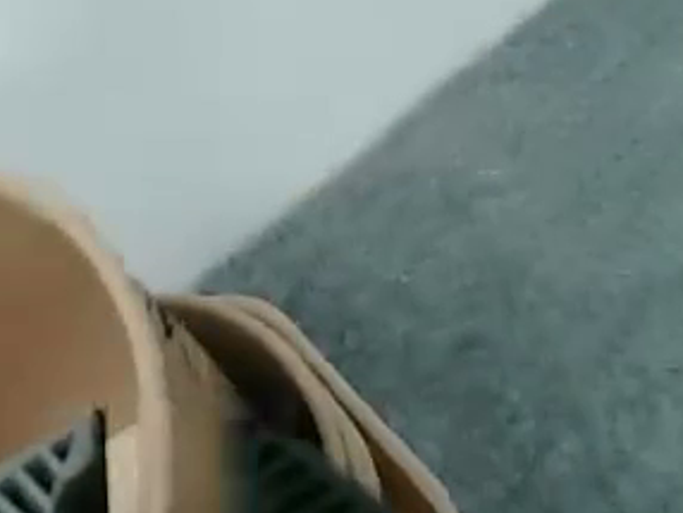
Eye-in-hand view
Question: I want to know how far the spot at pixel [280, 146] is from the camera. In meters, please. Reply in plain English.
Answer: About 0.361 m.

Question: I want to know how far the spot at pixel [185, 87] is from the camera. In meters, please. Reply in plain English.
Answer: About 0.351 m.

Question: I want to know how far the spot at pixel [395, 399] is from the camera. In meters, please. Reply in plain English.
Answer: About 0.296 m.

